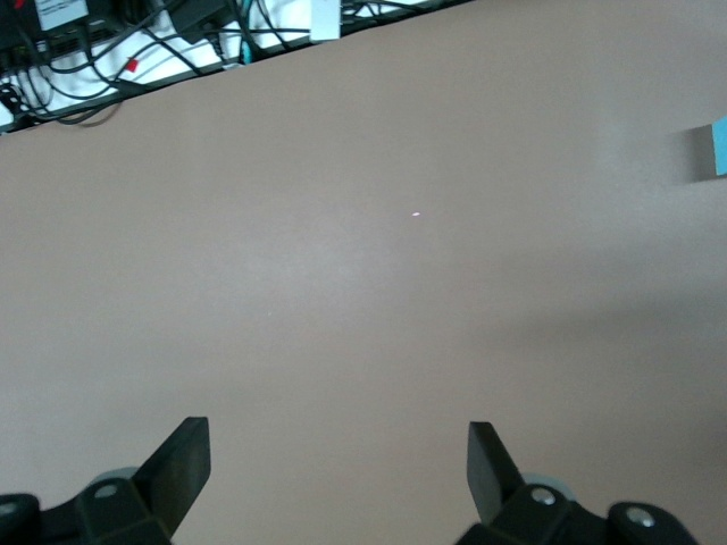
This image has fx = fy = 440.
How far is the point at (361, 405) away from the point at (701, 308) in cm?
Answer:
~41.8 centimeters
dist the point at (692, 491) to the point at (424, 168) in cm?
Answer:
~49.2 centimeters
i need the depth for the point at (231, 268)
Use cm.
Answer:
~60.3 centimeters
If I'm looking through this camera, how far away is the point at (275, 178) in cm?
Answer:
~58.7 centimeters
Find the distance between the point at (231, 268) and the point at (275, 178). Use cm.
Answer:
~13.6 centimeters
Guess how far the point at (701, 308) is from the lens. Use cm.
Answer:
~49.8 centimeters
